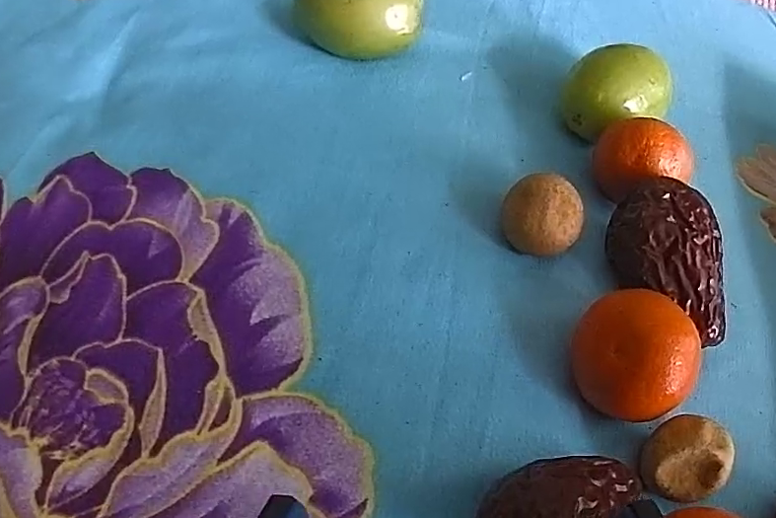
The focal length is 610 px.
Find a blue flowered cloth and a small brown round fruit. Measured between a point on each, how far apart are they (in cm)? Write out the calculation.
Blue flowered cloth: at (77, 263), depth ~ 14.8 cm
Small brown round fruit: at (542, 210), depth ~ 17.3 cm
Offset in the image plane ~ 13.5 cm
Depth offset = 17.3 - 14.8 = 2.5 cm
Straight-line distance = sqrt(offset in the image plane**2 + depth offset**2) = sqrt(13.5**2 + 2.5**2) = 13.7 cm
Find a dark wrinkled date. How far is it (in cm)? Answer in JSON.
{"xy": [663, 237], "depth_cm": 17.0}
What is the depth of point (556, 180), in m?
0.177
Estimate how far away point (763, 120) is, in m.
0.258
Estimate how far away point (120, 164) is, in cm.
16.9
